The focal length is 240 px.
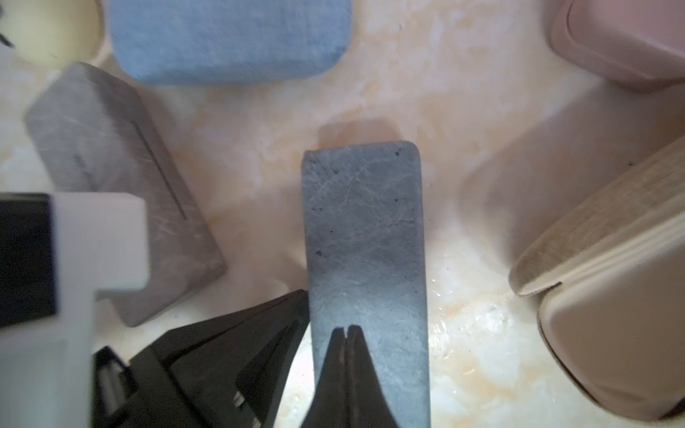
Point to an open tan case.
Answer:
(611, 296)

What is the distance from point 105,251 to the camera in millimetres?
73

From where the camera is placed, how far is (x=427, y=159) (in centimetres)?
15.4

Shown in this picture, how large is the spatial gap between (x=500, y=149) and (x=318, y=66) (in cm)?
11.9

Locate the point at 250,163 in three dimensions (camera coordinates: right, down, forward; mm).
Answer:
(-68, -32, 175)

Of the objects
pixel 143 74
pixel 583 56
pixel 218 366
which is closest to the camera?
pixel 218 366

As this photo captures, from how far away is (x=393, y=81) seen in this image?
0.511 ft

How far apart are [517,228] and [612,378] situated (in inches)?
2.93

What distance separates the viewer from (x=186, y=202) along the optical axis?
0.581 ft

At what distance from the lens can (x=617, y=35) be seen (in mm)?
113

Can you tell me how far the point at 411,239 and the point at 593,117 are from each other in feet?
0.416

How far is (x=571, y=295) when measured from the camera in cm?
13.6

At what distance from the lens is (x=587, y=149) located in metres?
0.139

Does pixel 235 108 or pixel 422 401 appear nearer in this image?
pixel 422 401

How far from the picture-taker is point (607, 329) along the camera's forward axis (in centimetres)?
12.1

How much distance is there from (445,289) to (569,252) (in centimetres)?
7.1

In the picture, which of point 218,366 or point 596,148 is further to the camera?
point 596,148

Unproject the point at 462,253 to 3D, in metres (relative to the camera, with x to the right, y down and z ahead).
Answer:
(0.075, 0.025, 0.152)
